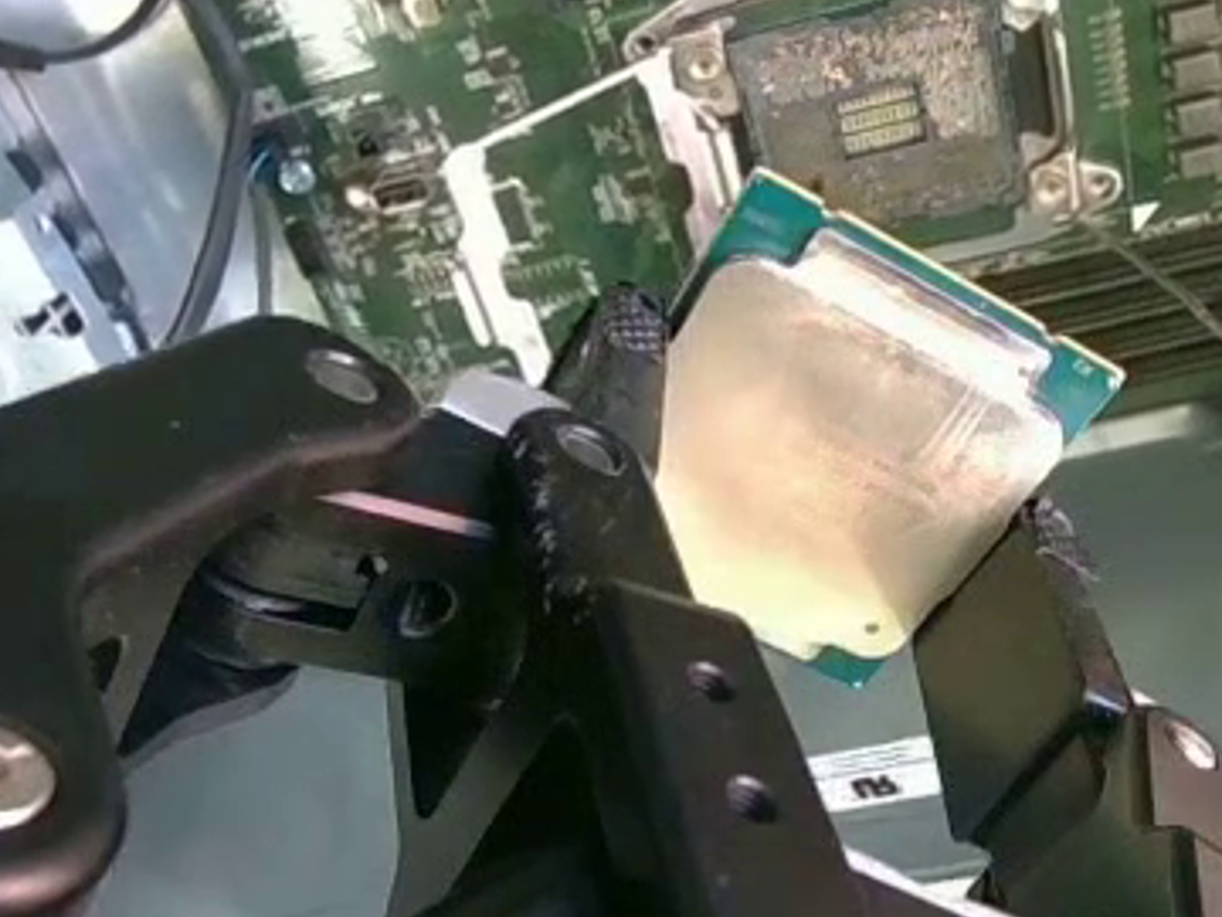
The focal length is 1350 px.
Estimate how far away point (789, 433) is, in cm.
14.2
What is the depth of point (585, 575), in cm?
9.5
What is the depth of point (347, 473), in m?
0.099
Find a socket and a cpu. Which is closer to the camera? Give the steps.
Socket: at (880, 106), depth ≈ 30.0 cm
Cpu: at (857, 453), depth ≈ 14.3 cm
Compare the depths: 14.3 < 30.0
Closer: cpu
